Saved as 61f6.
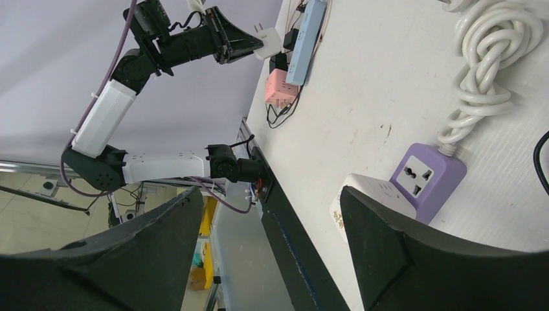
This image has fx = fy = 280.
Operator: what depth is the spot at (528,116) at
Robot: 22.7 centimetres
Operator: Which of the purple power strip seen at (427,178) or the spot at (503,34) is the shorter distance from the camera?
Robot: The spot at (503,34)
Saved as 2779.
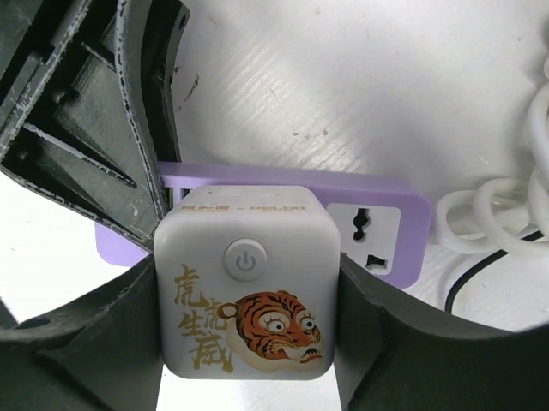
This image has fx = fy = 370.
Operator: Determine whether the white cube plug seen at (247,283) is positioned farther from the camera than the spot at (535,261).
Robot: Nope
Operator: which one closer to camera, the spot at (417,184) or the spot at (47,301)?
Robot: The spot at (417,184)
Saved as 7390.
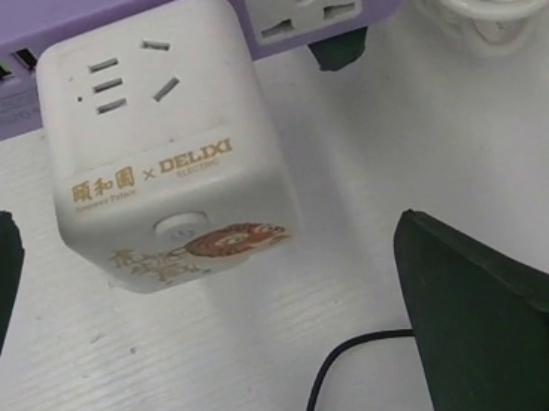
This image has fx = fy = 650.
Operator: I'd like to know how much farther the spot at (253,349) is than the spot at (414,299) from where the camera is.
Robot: 17.6 centimetres
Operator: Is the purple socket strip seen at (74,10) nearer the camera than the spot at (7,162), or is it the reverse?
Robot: The purple socket strip seen at (74,10)
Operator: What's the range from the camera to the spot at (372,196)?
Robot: 32.6 centimetres
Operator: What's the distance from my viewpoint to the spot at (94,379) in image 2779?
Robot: 7.0 centimetres
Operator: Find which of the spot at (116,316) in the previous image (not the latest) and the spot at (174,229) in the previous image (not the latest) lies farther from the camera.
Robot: The spot at (174,229) in the previous image (not the latest)
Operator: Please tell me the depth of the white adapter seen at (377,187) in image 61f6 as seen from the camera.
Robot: 27.4 centimetres
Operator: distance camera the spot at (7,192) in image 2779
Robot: 26.2 centimetres
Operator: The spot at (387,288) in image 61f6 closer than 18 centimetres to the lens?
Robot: Yep
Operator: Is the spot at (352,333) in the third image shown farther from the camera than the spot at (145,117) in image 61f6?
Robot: Nope
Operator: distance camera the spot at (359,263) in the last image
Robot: 32.2 centimetres
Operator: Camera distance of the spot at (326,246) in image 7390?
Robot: 32.5 centimetres
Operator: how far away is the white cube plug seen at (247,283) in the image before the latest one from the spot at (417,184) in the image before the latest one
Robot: 12.8 centimetres
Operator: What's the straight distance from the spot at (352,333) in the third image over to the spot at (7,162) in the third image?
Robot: 21.0 centimetres
